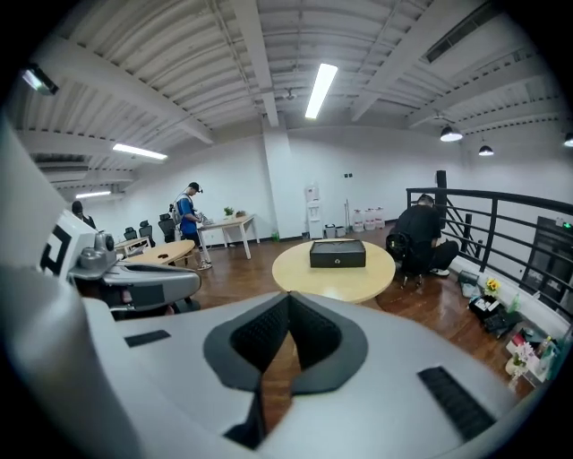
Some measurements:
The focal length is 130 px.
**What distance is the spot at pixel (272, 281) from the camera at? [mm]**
Approximately 1722 mm.

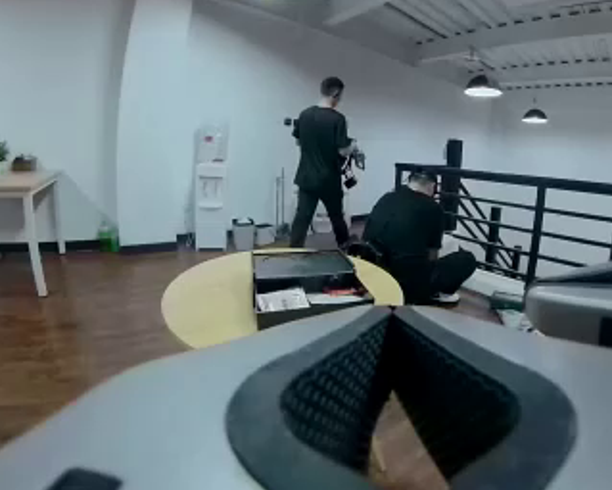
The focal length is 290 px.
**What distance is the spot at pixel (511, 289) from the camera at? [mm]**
Approximately 1858 mm.

